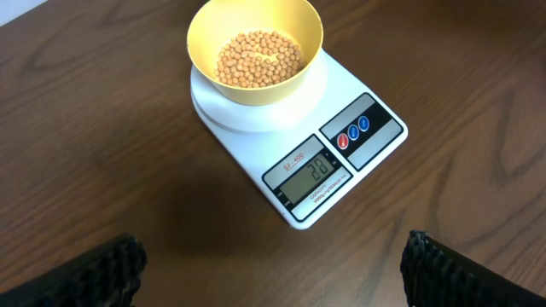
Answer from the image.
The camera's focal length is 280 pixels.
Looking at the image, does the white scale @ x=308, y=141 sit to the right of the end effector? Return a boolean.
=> true
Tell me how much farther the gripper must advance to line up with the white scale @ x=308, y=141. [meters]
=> about 0.174 m
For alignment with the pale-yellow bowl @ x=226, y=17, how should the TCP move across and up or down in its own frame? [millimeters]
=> 48 mm left, then 73 mm up
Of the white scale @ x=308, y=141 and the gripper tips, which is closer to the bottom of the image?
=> the gripper tips
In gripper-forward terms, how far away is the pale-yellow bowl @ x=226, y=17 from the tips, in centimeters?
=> about 23.2 cm
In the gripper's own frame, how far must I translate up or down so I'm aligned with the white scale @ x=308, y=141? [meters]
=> 0.035 m down
